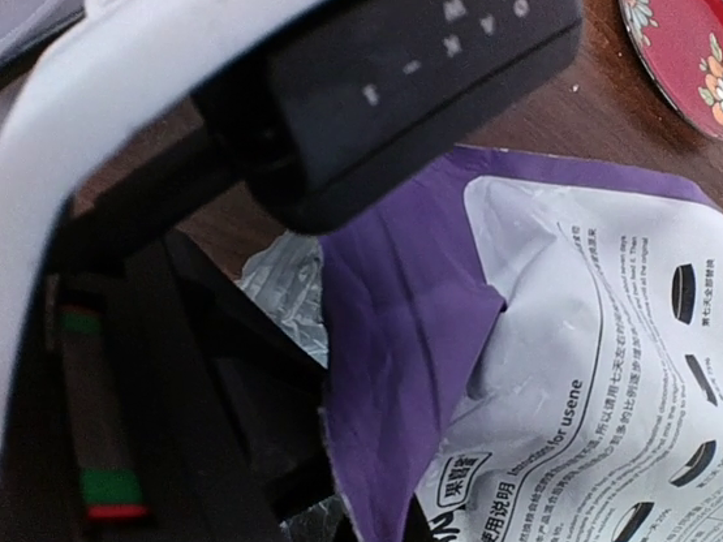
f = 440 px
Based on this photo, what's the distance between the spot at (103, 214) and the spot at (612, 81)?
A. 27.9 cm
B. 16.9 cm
A
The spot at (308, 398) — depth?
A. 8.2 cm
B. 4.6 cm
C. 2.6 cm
A
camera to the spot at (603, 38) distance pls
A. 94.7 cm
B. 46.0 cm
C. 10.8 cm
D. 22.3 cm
D
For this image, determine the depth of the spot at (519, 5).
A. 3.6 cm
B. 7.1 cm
A
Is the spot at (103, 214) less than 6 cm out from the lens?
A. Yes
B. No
A
